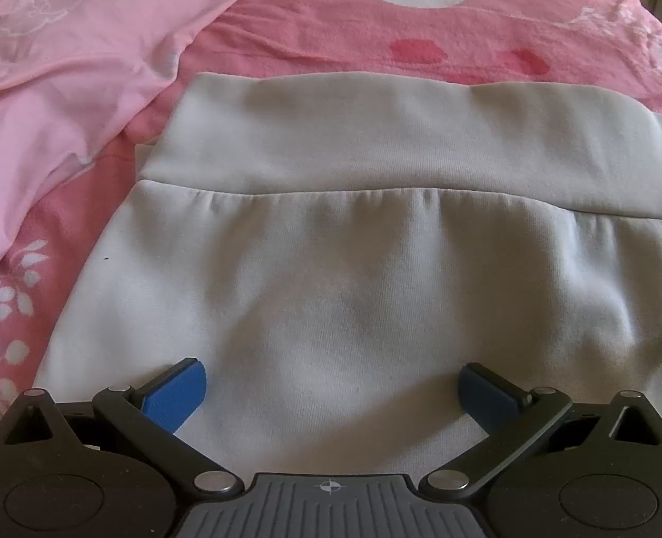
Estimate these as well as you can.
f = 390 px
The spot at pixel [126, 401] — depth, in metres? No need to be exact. The camera is 0.09 m from the spot at pixel [126, 401].
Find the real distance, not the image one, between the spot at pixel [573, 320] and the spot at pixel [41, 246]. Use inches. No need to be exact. Around 11 in.
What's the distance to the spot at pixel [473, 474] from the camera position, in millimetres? Estimated at 63 mm.
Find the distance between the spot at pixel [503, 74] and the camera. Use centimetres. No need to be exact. Somewhere near 26 cm.
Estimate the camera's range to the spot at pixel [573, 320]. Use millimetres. It's roughly 134 mm from the lens.
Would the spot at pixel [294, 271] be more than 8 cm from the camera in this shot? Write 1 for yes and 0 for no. 1
